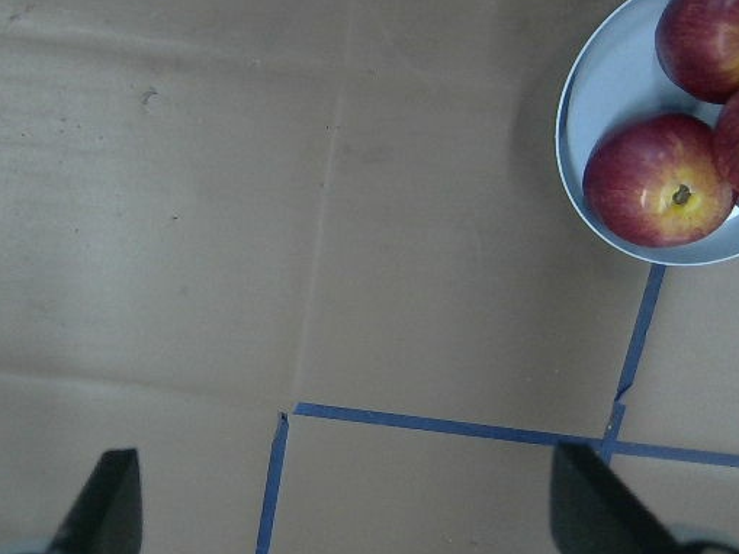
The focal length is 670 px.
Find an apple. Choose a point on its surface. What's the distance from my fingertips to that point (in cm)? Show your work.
Where the fingertips would meet: at (343, 466), depth ≈ 16.0 cm
Apple: at (655, 189), depth ≈ 37.1 cm
Forward = object depth − fingertip depth = 37.1 − 16.0 = 21.1 cm
Right of the fingertips ≈ 18.7 cm
Down from the fingertips ≈ -7.4 cm
Distance = √(forward² + right² + down²) = √(21.1² + 18.7² + (-7.4)²) = 29.1 cm
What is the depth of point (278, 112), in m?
0.43
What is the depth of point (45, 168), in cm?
44.3
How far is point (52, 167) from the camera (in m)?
0.44
